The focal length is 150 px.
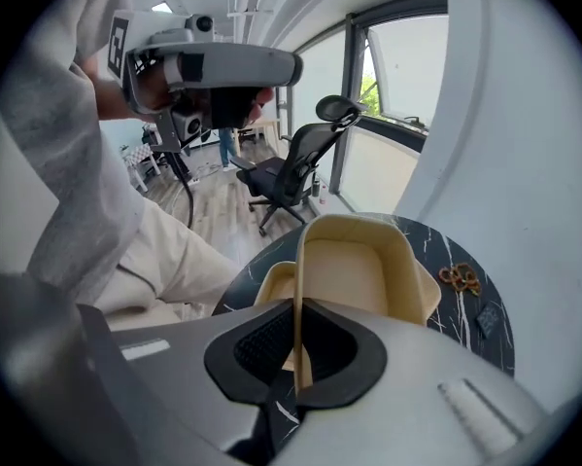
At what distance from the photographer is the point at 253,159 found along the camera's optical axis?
8.565 feet

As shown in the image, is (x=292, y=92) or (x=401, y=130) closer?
(x=401, y=130)

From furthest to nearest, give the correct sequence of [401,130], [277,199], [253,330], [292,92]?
[292,92] → [277,199] → [401,130] → [253,330]

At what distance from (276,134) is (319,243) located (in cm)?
303.8

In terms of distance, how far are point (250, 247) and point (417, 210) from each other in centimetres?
120.2

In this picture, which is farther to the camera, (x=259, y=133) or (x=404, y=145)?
(x=259, y=133)

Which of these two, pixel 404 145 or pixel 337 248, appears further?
pixel 404 145

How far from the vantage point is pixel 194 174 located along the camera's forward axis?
7.758 ft

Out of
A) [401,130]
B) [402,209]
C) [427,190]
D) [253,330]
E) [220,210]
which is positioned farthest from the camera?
[220,210]

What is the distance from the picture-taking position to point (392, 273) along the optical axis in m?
0.146

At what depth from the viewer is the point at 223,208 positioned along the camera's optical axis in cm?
165.0

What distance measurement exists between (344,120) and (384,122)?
1.256 ft

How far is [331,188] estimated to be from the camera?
1539mm

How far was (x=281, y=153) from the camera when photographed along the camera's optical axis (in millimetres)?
2560

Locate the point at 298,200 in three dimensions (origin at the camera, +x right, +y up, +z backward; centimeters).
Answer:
(5.9, 24.9, -112.0)

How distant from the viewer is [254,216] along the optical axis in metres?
1.536

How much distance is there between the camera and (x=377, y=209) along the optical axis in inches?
43.03

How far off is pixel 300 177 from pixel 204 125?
92.4cm

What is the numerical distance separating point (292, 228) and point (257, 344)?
133.4 centimetres

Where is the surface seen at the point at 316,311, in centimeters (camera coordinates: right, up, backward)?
(1.6, -5.2, -8.9)

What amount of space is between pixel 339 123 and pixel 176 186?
2732 mm

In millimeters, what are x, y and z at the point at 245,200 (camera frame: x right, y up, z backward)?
(-557, 387, -1725)

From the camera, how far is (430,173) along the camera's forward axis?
36.0cm
